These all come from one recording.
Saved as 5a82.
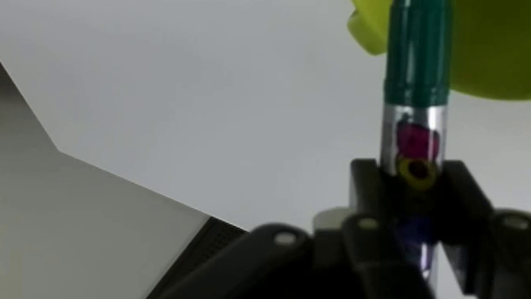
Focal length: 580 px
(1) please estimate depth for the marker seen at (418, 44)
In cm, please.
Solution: 15.1
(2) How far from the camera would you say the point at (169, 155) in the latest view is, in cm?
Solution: 58.0
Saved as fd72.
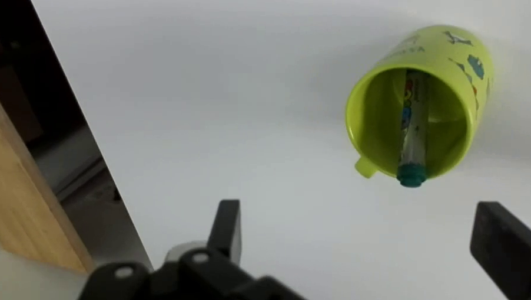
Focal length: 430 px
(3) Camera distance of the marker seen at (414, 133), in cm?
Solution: 29.9
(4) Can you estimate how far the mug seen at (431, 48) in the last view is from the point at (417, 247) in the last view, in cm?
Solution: 24.6
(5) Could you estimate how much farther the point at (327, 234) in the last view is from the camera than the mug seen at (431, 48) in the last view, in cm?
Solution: 23.5
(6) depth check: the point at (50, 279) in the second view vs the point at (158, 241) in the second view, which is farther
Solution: point at (50, 279) in the second view
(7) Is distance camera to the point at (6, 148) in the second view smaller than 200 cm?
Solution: Yep
